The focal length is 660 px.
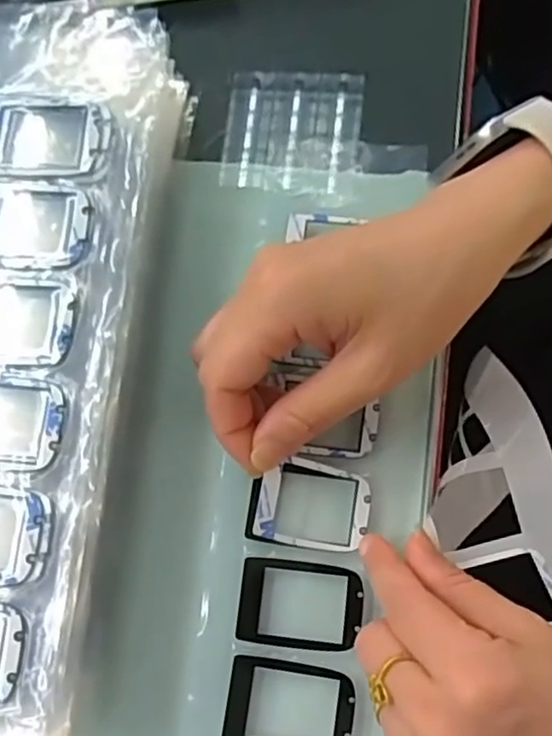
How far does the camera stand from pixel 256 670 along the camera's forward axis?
249 mm

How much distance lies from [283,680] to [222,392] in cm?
11.9

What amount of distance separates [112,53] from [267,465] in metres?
0.181

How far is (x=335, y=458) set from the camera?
0.287m

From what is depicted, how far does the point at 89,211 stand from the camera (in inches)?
10.86

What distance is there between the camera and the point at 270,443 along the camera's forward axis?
0.839 ft

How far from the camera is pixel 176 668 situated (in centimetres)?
25.2

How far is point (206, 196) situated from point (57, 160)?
85 mm

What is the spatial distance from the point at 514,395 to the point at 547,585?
0.094m

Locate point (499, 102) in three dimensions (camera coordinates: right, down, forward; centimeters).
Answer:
(25.6, -28.5, 88.2)

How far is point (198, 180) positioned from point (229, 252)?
0.039 m

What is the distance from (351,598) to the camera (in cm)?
26.1

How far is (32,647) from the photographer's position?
20.5 centimetres

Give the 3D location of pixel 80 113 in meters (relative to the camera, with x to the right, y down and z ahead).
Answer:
(-0.081, -0.097, 0.296)

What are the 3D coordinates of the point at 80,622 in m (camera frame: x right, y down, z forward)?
(-0.072, 0.095, 0.221)

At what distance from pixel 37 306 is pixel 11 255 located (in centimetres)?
2.5

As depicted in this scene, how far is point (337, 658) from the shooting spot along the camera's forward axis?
250mm

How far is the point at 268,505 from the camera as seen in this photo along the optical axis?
0.859ft
